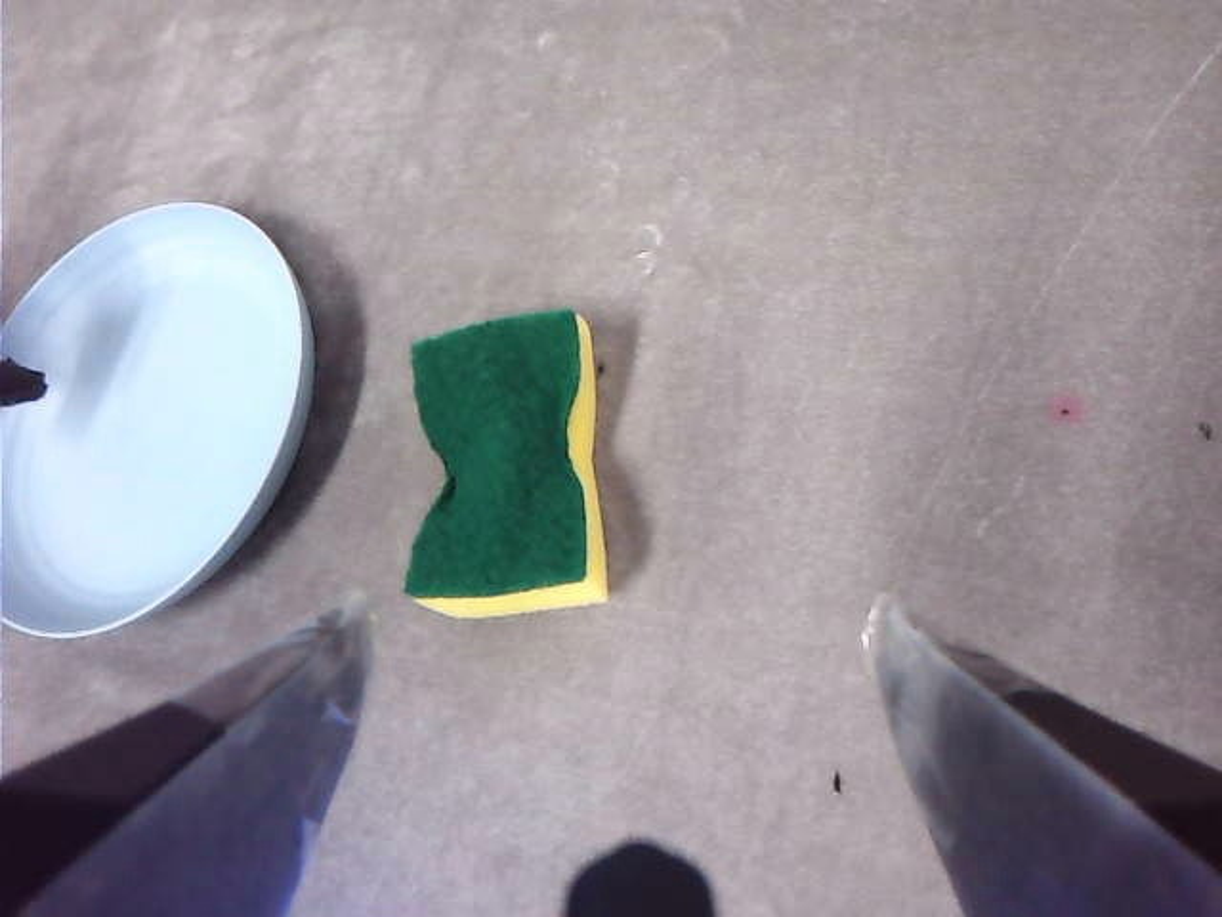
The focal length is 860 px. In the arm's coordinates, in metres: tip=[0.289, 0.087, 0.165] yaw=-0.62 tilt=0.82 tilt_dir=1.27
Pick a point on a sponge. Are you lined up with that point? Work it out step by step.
Sponge: at (506, 465)
Spot straight below the gripper: (779, 724)
Gap right in the picture ≈ -0.080 m
Gap up in the picture ≈ 0.079 m
Picture right, in the arm's axes = (cos(yaw), sin(yaw)) = (cos(-0.62), sin(-0.62)) = (0.814, -0.581)
Picture up, in the arm's axes = (-sin(yaw), cos(yaw)) = (0.581, 0.814)
Move = gap right × picture right + gap up × picture up = -0.080 × (0.814, -0.581) + 0.079 × (0.581, 0.814) = (-0.019, 0.111) m
New position = tip + move = (0.289, 0.087) + (-0.019, 0.111) = (0.270, 0.198) m
Length of the move = √((-0.019)² + 0.111²) = 0.113 m
Lined up (within 0.02 m)? 0.113 ≥ 0.02, so no
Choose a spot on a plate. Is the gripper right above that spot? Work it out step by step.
Plate: at (144, 411)
Spot straight below the gripper: (779, 724)
Gap right in the picture ≈ -0.284 m
Gap up in the picture ≈ 0.143 m
Picture right, in the arm's axes = (cos(yaw), sin(yaw)) = (cos(-0.62), sin(-0.62)) = (0.814, -0.581)
Picture up, in the arm's axes = (-sin(yaw), cos(yaw)) = (0.581, 0.814)
Move = gap right × picture right + gap up × picture up = -0.284 × (0.814, -0.581) + 0.143 × (0.581, 0.814) = (-0.148, 0.281) m
New position = tip + move = (0.289, 0.087) + (-0.148, 0.281) = (0.141, 0.368) m
Length of the move = √((-0.148)² + 0.281²) = 0.318 m
Lined up (within 0.02 m)? 0.318 ≥ 0.02, so no
